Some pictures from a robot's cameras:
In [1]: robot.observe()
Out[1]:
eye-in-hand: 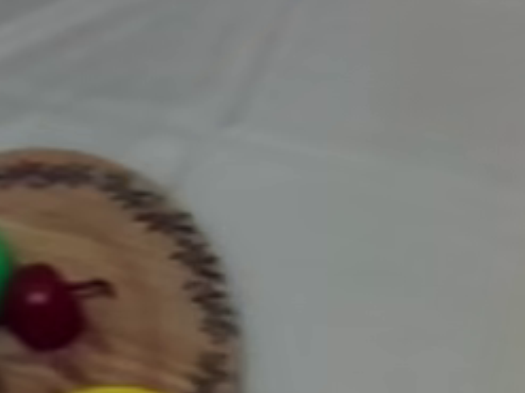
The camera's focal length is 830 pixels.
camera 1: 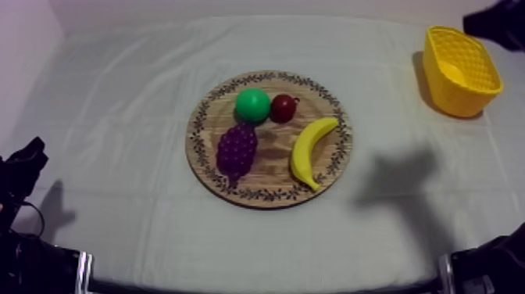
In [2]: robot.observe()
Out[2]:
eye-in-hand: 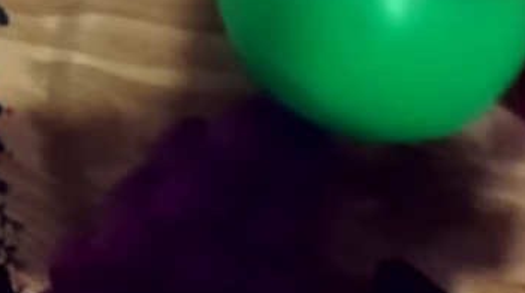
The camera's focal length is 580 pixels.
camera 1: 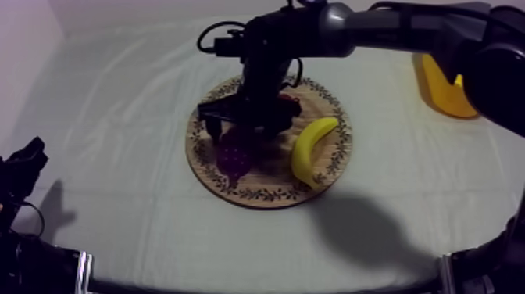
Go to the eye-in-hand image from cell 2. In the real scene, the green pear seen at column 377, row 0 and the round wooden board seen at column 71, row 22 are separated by 9.6 cm, point to point.
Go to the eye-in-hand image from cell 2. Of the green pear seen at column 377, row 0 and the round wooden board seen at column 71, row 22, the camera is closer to the green pear.
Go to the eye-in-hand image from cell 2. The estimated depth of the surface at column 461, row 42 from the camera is 8.8 cm.
